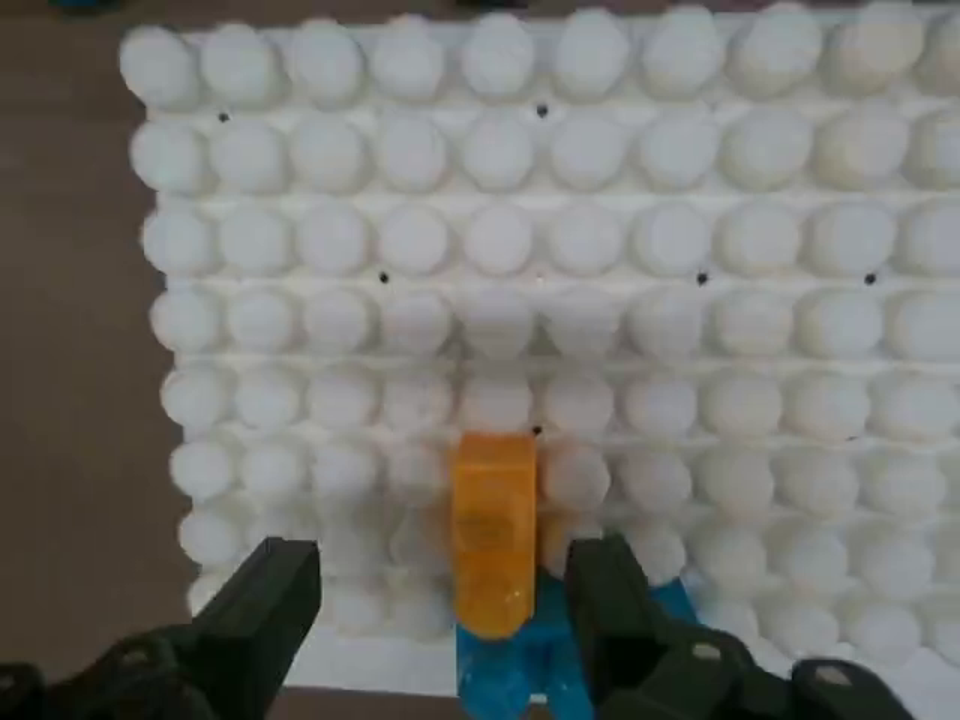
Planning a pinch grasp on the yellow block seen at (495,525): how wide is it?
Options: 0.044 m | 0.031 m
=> 0.031 m
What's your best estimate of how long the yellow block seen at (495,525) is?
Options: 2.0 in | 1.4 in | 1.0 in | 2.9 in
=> 2.9 in
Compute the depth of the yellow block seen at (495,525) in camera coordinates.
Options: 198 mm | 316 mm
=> 198 mm
